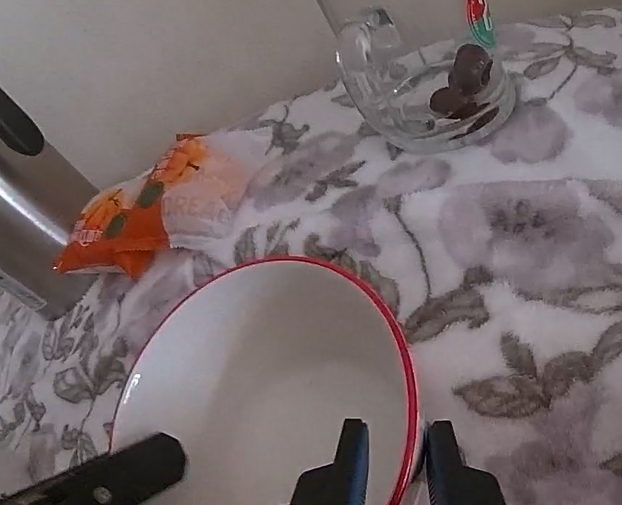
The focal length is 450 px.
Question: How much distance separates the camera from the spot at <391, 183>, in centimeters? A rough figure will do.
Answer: Maybe 23cm.

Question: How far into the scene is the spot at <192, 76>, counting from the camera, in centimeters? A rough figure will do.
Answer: 38cm.

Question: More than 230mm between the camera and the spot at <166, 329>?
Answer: nope

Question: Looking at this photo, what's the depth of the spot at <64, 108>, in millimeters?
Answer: 396mm from the camera.

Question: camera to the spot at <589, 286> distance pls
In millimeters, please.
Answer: Maybe 146mm.

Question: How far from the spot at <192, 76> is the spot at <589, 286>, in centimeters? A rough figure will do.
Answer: Around 36cm.

